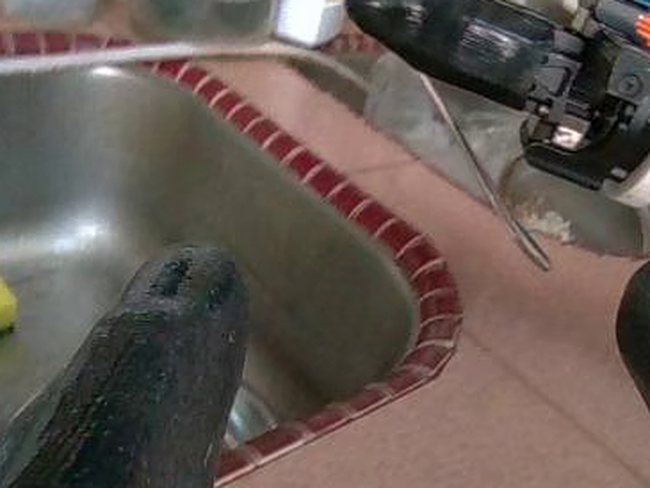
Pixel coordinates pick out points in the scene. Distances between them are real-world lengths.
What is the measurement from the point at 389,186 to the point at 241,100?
11.8 centimetres

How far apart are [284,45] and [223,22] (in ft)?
0.215

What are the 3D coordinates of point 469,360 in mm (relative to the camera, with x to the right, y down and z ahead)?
(58, 46, 283)

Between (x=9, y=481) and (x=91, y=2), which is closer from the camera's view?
(x=9, y=481)

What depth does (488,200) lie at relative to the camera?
0.411 meters

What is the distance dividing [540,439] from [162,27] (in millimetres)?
356

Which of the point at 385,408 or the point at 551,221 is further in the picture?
the point at 551,221

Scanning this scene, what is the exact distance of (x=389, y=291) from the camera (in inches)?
13.96

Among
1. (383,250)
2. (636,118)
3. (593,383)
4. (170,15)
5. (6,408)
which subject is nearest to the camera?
(636,118)

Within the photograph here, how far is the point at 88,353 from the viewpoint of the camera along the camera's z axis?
2.96 inches

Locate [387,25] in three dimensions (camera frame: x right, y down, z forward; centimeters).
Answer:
(2.0, -7.1, 23.0)

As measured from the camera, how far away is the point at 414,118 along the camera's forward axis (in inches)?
25.45

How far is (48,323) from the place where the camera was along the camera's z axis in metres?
0.473

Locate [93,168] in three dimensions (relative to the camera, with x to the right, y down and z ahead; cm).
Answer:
(-15.5, -5.1, 49.4)

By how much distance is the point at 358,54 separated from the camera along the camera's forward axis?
608mm

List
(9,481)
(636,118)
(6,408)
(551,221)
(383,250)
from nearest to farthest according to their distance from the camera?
1. (9,481)
2. (636,118)
3. (383,250)
4. (6,408)
5. (551,221)

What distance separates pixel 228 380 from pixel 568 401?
0.701 feet

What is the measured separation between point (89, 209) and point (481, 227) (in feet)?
0.914

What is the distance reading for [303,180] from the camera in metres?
0.400

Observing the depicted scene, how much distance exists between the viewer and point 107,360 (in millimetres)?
73

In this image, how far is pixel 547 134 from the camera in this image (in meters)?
0.228

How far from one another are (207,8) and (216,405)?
1.374 ft
